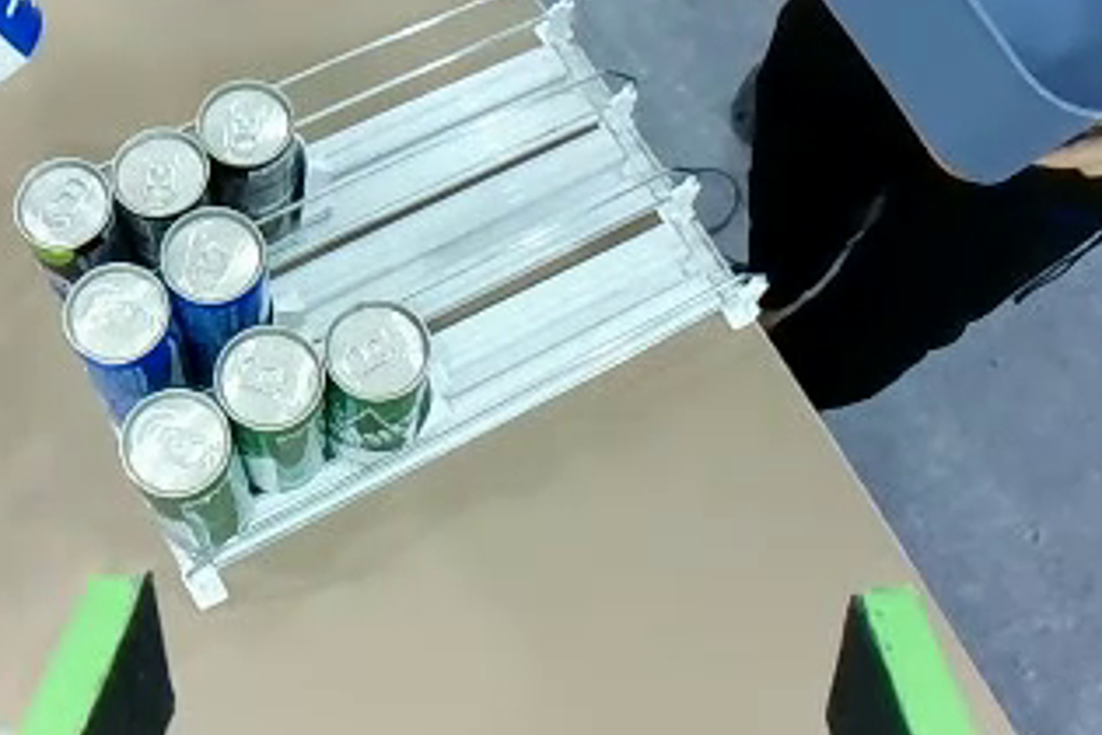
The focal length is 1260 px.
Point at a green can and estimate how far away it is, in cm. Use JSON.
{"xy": [376, 351], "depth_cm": 59.3}
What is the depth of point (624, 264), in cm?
77.3
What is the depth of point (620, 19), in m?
1.946
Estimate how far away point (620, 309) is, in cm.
76.1
